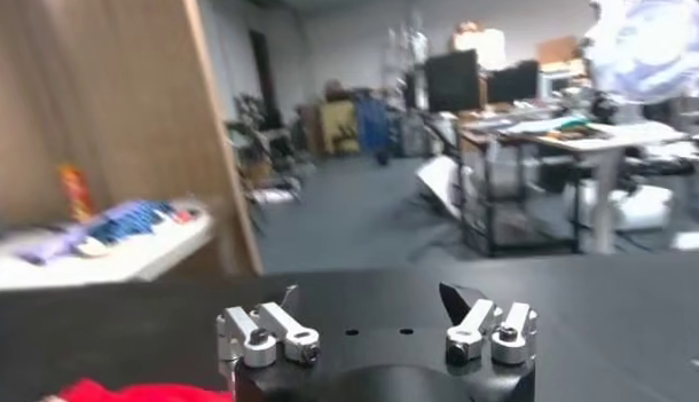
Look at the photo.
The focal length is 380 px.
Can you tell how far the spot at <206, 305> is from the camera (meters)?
0.69m
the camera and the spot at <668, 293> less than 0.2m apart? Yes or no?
no
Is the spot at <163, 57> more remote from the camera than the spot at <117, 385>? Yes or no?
yes
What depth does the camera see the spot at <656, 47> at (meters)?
1.21m
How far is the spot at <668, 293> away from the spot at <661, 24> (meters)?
1.17m
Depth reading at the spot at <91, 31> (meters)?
1.32m
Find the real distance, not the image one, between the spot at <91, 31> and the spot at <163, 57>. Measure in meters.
0.25m
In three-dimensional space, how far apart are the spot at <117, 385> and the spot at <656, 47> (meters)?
1.66m
